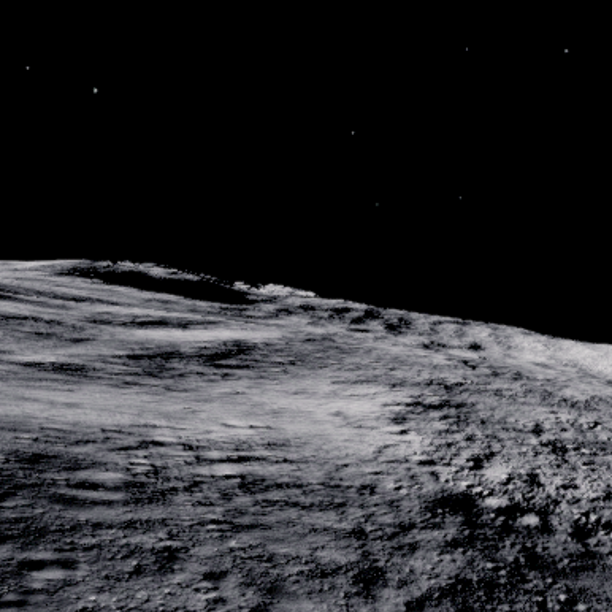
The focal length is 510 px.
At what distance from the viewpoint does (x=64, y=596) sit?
8.20 m

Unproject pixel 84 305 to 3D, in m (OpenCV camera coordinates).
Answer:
(-29.25, 0.32, 68.92)

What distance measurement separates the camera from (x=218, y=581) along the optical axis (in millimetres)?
9584

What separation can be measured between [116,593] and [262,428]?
44.2 feet

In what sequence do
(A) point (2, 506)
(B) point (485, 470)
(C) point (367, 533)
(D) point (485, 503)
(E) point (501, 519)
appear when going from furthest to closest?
1. (B) point (485, 470)
2. (D) point (485, 503)
3. (E) point (501, 519)
4. (C) point (367, 533)
5. (A) point (2, 506)

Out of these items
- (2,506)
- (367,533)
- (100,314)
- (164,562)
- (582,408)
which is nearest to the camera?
(164,562)

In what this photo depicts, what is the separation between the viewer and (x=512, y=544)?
1399cm

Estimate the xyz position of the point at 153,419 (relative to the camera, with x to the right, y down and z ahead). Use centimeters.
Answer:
(-605, 463, 2027)

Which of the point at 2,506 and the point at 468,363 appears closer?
the point at 2,506

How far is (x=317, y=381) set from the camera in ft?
127

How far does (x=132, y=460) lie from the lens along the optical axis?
49.4 ft

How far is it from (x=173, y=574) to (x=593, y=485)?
18.8m

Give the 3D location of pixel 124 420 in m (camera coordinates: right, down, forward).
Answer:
(-6.77, 4.43, 19.15)

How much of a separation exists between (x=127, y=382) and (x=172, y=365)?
872 cm

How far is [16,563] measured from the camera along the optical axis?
8.82 meters

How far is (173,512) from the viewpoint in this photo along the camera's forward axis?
1208 centimetres

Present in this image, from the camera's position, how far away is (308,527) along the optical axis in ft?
41.9

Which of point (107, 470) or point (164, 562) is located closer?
point (164, 562)

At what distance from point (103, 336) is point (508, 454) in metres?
32.5

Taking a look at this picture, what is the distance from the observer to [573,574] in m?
12.7

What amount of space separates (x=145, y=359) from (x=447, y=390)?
24.0m

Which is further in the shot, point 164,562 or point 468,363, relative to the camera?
point 468,363

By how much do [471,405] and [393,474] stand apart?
818 inches
